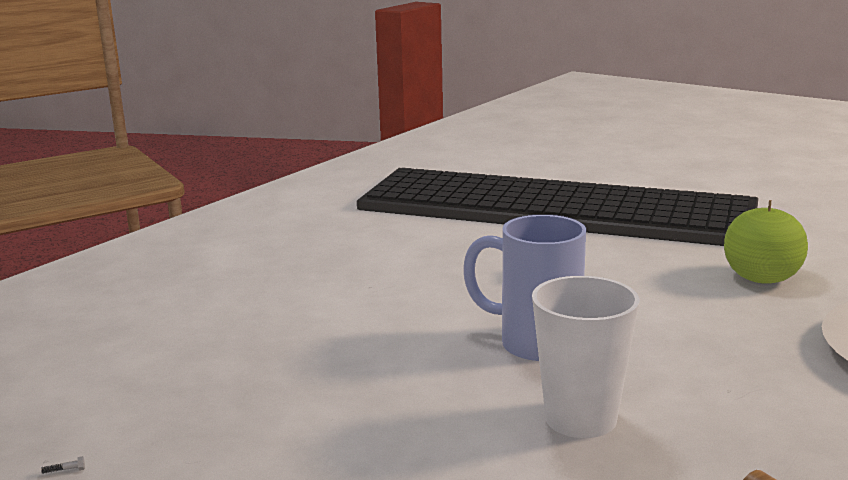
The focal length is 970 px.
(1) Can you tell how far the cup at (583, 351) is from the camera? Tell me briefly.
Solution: Estimated at 63.5 cm.
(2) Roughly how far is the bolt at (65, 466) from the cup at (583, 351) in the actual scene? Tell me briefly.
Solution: 35.1 cm or so.
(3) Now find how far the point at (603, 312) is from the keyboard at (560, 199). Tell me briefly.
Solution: Estimated: 41.0 cm.
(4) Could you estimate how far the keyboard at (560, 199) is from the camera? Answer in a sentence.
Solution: It's roughly 108.6 cm from the lens.
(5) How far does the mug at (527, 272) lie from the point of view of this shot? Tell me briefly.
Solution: 74.9 cm.
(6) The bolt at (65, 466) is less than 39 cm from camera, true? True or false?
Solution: False
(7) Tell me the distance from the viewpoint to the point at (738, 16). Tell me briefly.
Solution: 356.6 cm from the camera.
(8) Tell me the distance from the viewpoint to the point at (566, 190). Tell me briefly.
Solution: 111.5 cm.
